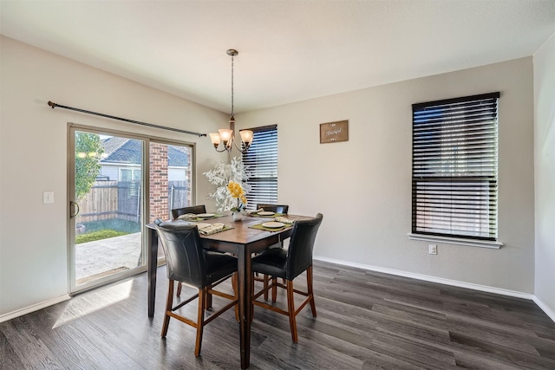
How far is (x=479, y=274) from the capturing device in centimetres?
284

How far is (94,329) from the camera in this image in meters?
2.09

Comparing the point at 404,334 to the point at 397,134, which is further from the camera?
the point at 397,134

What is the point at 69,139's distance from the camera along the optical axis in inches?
105

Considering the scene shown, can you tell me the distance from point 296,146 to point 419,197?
1992 millimetres

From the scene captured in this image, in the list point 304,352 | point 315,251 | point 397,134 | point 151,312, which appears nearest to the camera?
point 304,352

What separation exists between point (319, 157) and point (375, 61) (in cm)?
157

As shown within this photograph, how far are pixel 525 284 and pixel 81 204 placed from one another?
5.08 m

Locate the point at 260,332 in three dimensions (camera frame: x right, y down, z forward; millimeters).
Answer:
(-145, 1263, 2061)

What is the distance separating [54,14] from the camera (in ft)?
6.43

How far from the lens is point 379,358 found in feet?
5.78

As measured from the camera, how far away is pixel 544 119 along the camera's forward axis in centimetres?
241

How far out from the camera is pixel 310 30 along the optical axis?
2186 mm

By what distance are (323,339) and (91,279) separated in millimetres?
2782

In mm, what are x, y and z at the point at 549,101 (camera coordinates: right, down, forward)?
(2620, -802, 2318)

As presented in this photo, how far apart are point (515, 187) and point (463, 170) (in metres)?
0.50

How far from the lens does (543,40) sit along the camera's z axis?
234 centimetres

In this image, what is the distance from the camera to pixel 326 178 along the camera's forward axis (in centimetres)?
385

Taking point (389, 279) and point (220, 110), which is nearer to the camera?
point (389, 279)

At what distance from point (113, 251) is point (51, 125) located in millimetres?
1645

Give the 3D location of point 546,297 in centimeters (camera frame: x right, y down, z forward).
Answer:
(265, 111, 237)

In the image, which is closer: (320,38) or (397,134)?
(320,38)

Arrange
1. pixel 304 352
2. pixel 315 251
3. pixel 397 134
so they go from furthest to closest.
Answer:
pixel 315 251, pixel 397 134, pixel 304 352
